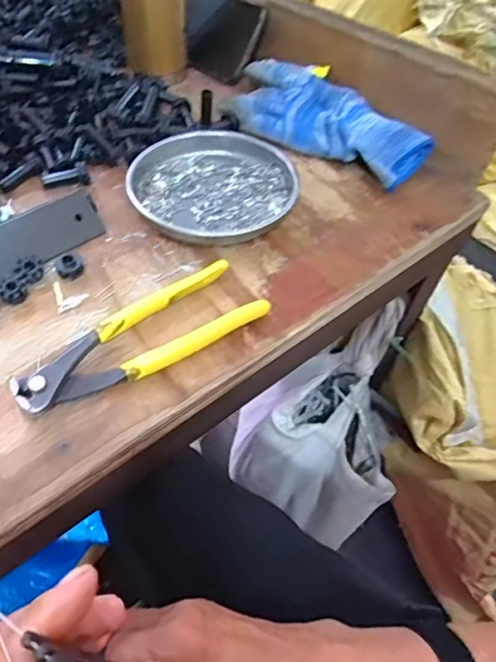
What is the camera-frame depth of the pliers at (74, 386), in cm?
33.1
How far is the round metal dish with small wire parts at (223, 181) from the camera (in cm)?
41.9
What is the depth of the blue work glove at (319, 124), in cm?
46.2
